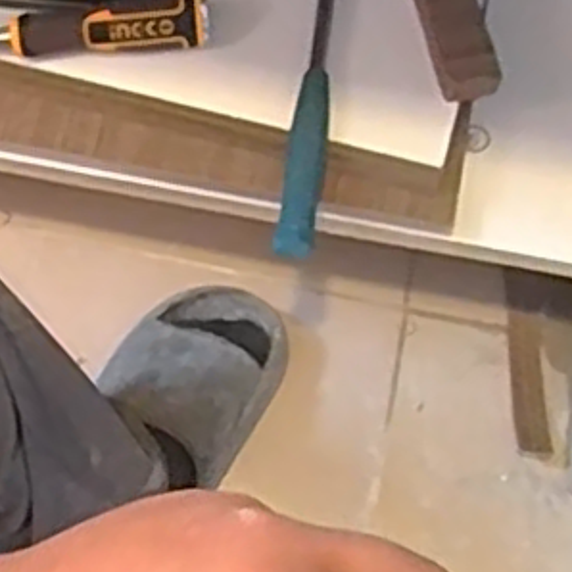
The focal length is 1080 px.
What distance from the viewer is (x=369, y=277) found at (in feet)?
2.89

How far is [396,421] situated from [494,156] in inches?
8.51

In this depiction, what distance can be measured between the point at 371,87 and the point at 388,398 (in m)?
0.25

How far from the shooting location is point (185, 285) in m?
0.86

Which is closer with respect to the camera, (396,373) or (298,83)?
(298,83)

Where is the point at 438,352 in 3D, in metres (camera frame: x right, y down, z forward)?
(0.118, 0.052, 0.865)

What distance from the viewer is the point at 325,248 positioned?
889 mm

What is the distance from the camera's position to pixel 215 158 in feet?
2.37

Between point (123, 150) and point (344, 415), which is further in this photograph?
point (344, 415)

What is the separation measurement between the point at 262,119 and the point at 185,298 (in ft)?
0.58

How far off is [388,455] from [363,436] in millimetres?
23

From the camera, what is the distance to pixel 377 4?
2.454ft

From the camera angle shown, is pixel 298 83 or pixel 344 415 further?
pixel 344 415

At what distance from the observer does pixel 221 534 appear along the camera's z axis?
0.812 feet

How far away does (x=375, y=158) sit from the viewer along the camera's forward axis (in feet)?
2.34

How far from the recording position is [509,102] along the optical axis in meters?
0.78

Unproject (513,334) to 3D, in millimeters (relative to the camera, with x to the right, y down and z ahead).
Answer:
(177, 38, 871)

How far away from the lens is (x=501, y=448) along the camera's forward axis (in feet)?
2.73

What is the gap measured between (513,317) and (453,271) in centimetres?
5.9

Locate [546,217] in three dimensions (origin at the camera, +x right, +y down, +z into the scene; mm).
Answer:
(172, -46, 743)

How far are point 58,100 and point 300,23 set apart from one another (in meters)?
0.17
